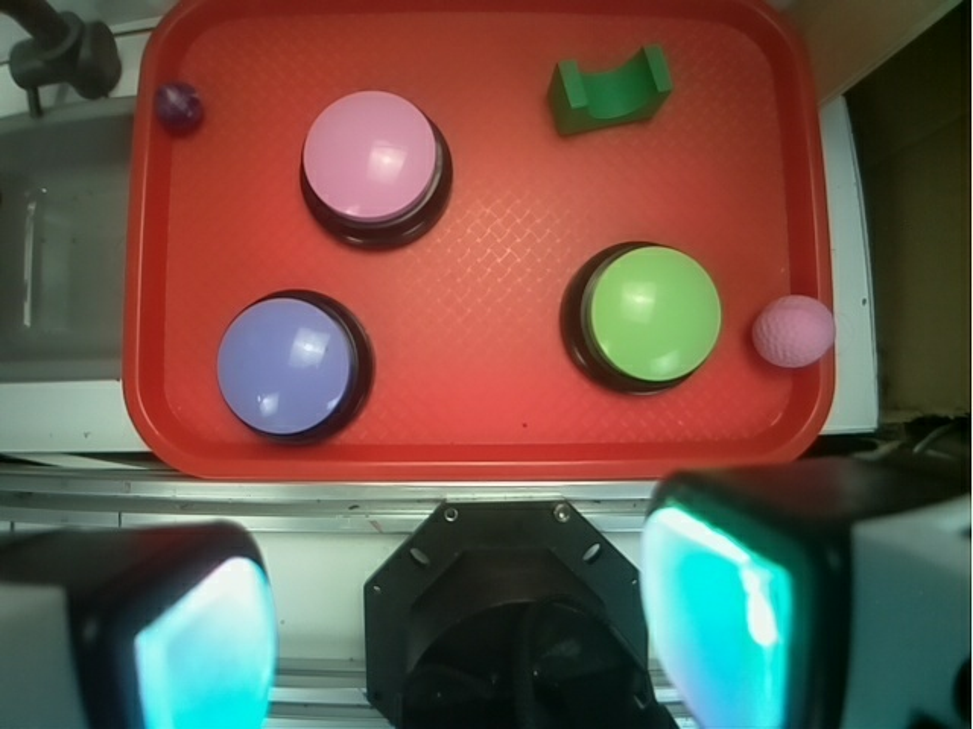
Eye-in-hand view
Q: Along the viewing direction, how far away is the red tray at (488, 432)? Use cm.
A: approx. 29.8 centimeters
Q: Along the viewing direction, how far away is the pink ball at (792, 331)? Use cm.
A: approx. 26.4 centimeters
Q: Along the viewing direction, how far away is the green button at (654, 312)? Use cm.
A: approx. 26.6 centimeters
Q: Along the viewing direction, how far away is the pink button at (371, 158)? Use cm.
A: approx. 26.5 centimeters
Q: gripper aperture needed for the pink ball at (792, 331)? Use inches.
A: approx. 1.7 inches
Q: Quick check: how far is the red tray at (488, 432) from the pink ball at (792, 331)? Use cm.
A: approx. 17.7 centimeters
